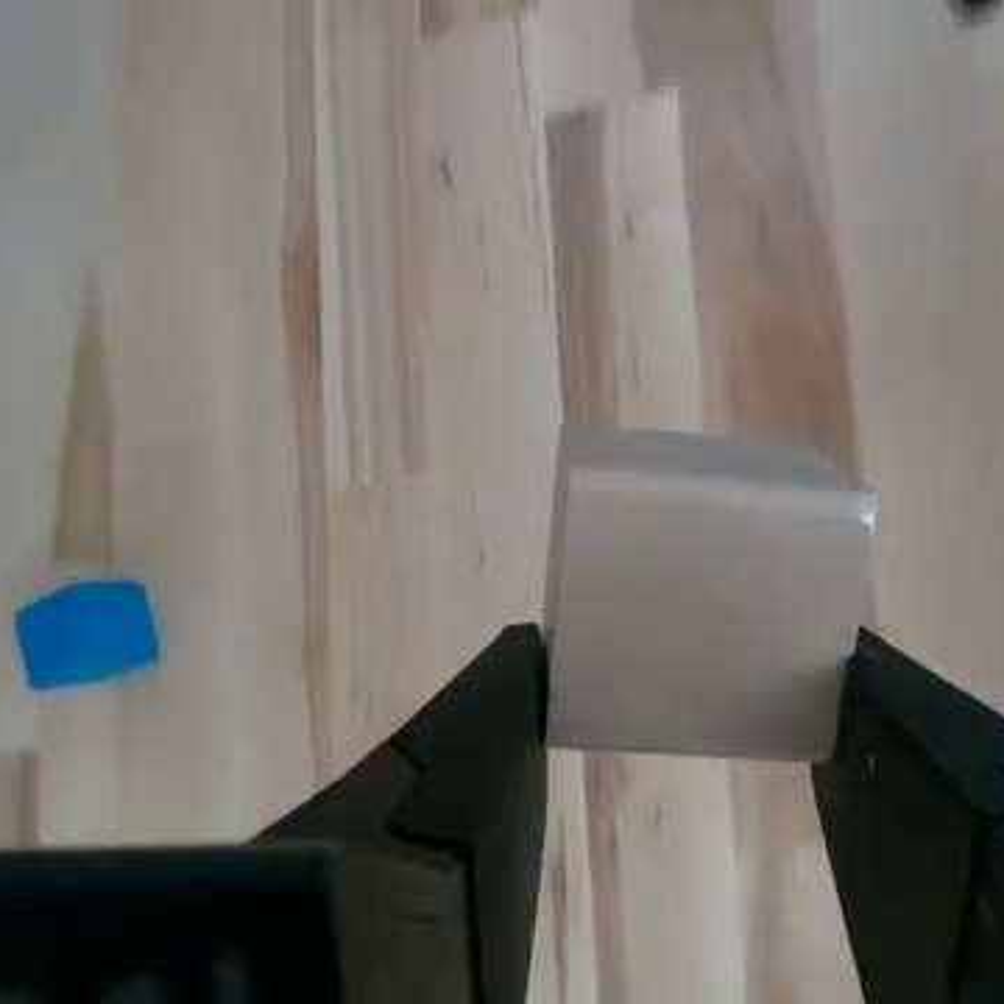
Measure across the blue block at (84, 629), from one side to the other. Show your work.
Physical span ≈ 3.5 cm
Edge pixels: (74, 584), (97, 682)
Apparent span = √((97 - 74)² + (682 - 584)²) = 101 px
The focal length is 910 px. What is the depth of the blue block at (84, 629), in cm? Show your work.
Depth = focal length × physical span / apparent span = 910 × 3.5 / 101 = 31.5 cm
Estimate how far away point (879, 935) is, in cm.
7.7
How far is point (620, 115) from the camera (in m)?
0.29
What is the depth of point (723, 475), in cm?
8.9
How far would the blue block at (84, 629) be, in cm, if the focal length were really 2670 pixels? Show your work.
Depth = focal length × physical span / apparent span = 2670 × 3.5 / 101 = 92.5 cm
